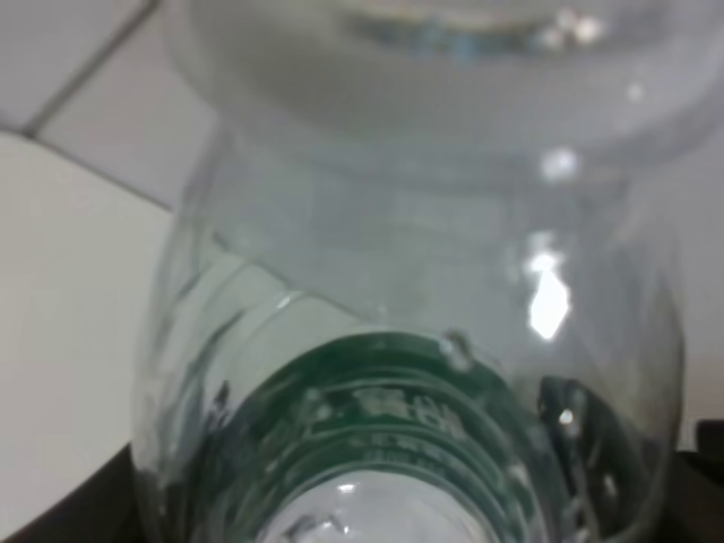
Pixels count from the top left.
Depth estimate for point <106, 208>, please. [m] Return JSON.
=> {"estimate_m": 0.355}
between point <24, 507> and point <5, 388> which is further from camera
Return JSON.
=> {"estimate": "point <5, 388>"}
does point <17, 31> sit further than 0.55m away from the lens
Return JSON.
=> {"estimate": false}
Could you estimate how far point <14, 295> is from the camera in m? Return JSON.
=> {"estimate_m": 0.319}
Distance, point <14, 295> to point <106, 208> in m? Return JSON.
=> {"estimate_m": 0.064}
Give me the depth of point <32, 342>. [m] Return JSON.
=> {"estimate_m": 0.317}
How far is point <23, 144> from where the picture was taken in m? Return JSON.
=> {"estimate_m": 0.338}
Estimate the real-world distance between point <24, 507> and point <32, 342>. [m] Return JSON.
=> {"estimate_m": 0.263}
